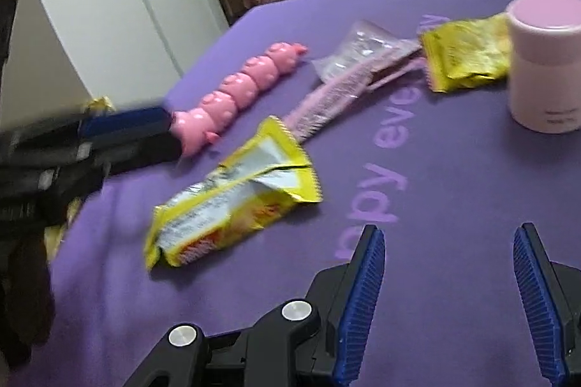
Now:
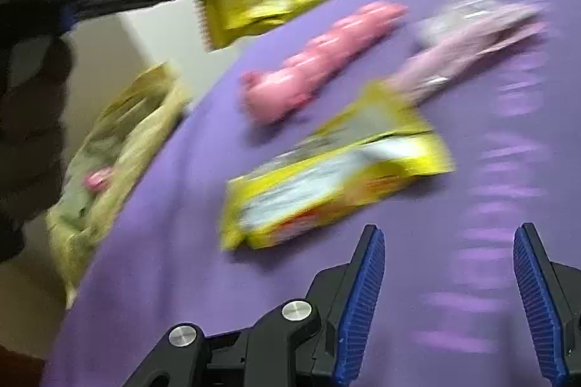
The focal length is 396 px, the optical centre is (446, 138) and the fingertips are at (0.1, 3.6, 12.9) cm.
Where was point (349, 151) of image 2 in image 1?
[243, 182]
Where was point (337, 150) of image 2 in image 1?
[235, 181]
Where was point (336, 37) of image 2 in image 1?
[244, 76]
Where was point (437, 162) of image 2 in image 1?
[309, 194]
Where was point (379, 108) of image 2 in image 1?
[272, 142]
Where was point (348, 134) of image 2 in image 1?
[246, 167]
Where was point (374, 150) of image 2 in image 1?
[262, 181]
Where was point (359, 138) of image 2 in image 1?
[253, 170]
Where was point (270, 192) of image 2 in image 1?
[181, 218]
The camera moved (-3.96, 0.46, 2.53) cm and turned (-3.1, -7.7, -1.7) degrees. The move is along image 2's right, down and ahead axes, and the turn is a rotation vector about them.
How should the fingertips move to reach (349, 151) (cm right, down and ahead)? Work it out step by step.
In image 1: (243, 182)
Lens distortion: too large to triangulate
Estimated depth ≈ 18.9 cm
Right of the camera = (x - centre x) * depth / focal length = (349 - 446) * 18.9 / 396 = -4.6 cm
Down from the camera = (y - centre y) * depth / focal length = (151 - 138) * 18.9 / 396 = 0.6 cm
From the fingertips = (right, down, depth) - fingertips = (-4.6, 0.6, 18.9) - (0.1, 3.6, 12.9) = (-4.7, -3.0, 6.0) cm
Would the fingertips close on that exact spot? no
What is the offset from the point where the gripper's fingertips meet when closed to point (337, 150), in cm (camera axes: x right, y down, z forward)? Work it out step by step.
In image 1: (235, 181)
Lens distortion: too large to triangulate
Estimated depth ≈ 19.3 cm
Right of the camera = (x - centre x) * depth / focal length = (337 - 446) * 19.3 / 396 = -5.3 cm
Down from the camera = (y - centre y) * depth / focal length = (150 - 138) * 19.3 / 396 = 0.6 cm
From the fingertips = (right, down, depth) - fingertips = (-5.3, 0.6, 19.3) - (0.1, 3.6, 12.9) = (-5.4, -3.0, 6.4) cm
Would the fingertips close on that exact spot? no
